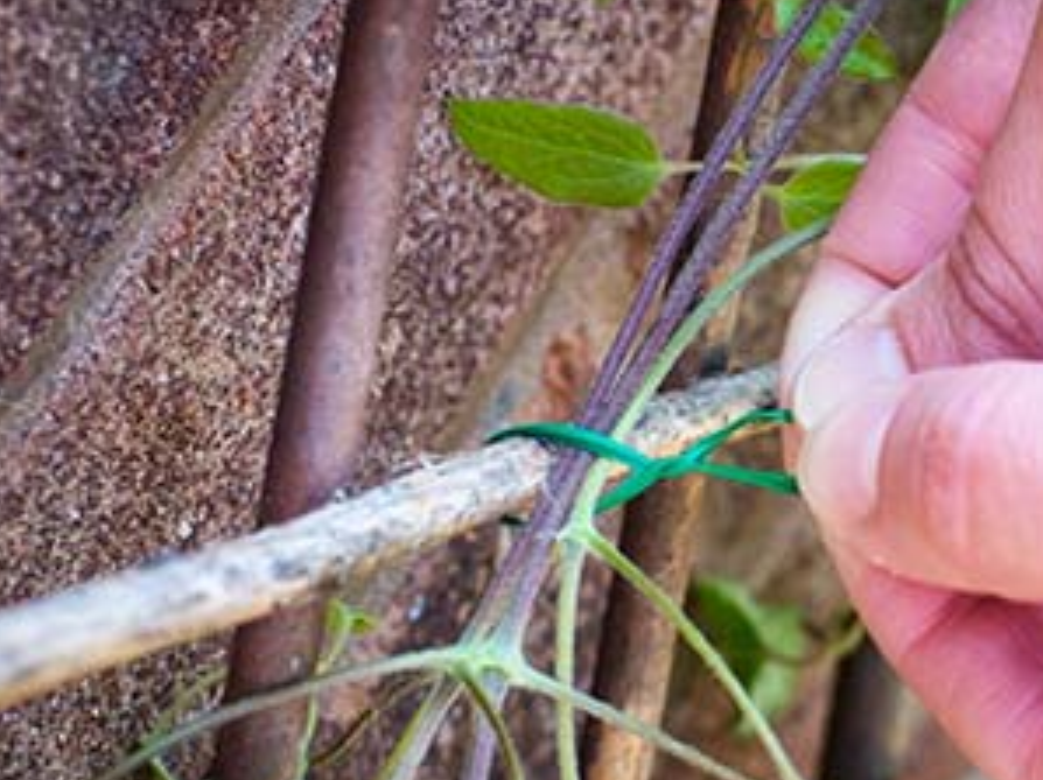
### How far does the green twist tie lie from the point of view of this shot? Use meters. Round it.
0.40 m

